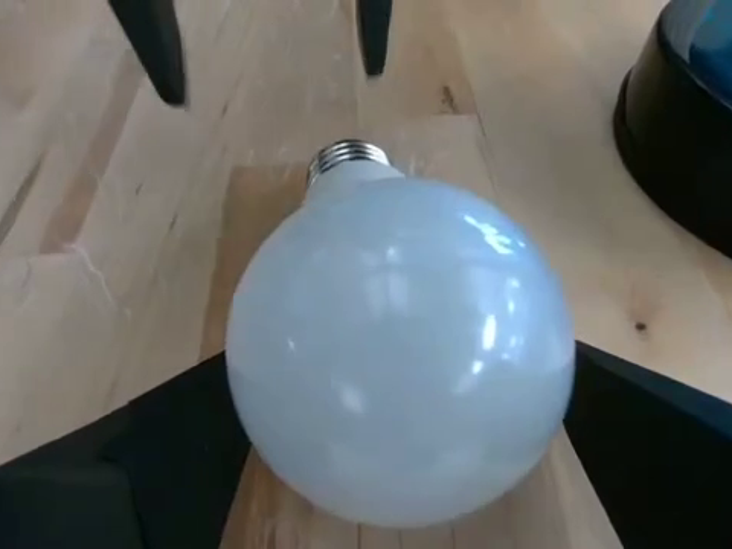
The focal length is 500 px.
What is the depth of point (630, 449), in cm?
8.0
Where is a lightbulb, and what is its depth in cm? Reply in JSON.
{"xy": [398, 343], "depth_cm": 6.9}
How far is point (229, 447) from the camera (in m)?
0.09
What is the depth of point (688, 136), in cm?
13.1
